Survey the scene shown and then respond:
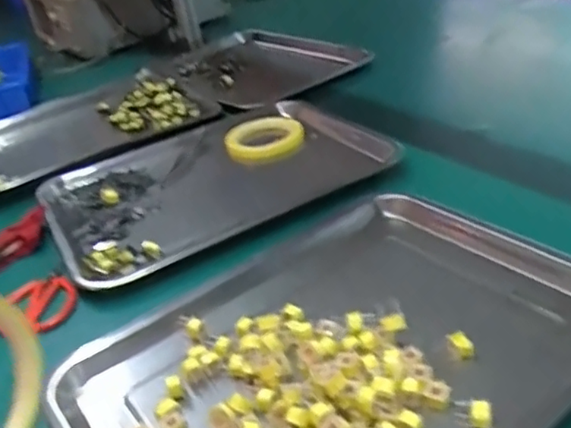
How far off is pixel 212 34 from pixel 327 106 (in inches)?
22.21

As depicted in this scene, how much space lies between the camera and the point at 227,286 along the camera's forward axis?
1.794 ft

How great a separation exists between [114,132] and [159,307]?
0.492 m

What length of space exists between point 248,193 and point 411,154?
20.4 centimetres

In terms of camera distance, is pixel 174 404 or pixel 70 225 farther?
pixel 70 225

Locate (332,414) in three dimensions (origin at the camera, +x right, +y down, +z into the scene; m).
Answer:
(0.030, 0.128, 0.384)

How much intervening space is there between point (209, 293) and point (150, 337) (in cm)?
6.7

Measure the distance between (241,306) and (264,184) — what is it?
0.826 feet

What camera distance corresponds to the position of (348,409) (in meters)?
0.404

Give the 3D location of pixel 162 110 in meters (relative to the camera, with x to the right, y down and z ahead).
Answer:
(-0.189, -0.160, 0.932)

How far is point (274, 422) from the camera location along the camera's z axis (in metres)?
0.409

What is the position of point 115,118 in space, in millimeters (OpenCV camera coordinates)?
(-262, -148, 931)

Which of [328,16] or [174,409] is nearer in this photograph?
[174,409]

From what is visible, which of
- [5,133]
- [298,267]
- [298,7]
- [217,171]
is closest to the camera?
[298,267]

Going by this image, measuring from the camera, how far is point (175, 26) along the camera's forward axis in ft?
4.041

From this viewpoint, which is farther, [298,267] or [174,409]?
[298,267]

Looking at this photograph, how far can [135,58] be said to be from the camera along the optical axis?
1293 millimetres

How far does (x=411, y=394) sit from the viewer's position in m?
0.408

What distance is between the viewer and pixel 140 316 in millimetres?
527

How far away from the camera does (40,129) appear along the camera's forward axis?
1.011m

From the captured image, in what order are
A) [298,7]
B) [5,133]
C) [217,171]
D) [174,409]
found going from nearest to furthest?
[174,409] → [217,171] → [5,133] → [298,7]

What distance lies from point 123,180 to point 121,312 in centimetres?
29.1

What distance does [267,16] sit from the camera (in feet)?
4.889
